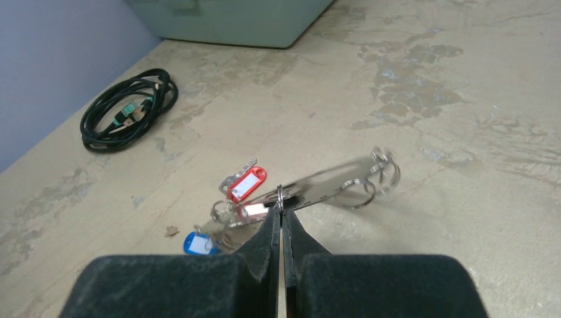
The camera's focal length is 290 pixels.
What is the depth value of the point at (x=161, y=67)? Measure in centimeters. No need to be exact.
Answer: It's roughly 56cm from the lens.
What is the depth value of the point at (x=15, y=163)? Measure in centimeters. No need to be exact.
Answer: It's roughly 50cm from the lens.
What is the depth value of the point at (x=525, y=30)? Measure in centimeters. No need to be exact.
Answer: It's roughly 33cm from the lens.
